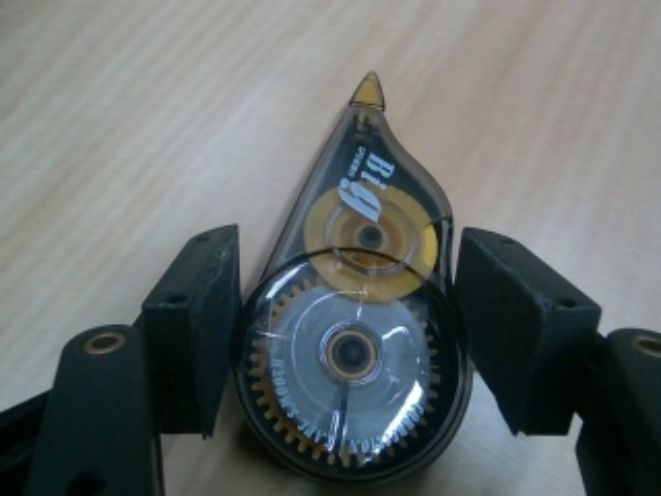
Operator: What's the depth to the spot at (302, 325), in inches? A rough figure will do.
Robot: about 3 inches
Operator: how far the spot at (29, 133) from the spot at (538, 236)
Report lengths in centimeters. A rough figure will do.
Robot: about 14 centimeters
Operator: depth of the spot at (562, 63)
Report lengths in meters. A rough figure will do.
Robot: about 0.15 meters
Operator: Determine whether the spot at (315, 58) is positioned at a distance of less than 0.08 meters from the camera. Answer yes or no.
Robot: no
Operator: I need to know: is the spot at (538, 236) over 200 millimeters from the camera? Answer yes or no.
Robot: no
